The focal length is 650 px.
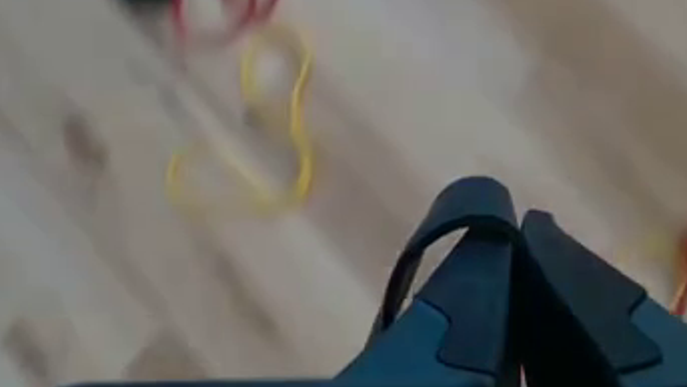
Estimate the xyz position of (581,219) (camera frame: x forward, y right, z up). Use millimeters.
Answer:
(263, 100, -11)

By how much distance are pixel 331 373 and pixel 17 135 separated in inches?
8.50

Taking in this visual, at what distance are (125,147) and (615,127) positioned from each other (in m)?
0.24

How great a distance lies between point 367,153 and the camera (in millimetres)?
300

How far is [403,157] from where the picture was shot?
0.963ft

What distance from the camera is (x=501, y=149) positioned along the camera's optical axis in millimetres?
274

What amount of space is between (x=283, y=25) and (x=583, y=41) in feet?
0.46

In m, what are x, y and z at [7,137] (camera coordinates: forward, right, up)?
(0.386, -0.179, 0.032)

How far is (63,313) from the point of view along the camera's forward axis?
14.89 inches

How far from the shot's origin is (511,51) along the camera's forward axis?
0.882 ft

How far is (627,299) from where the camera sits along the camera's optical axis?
7.0 cm

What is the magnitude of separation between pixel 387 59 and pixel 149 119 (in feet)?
0.43

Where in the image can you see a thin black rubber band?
(409, 267)

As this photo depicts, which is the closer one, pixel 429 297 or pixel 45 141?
pixel 429 297

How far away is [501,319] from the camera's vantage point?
69 mm

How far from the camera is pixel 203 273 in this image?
341mm

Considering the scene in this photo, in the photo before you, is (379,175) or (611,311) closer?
(611,311)

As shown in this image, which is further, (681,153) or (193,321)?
(193,321)
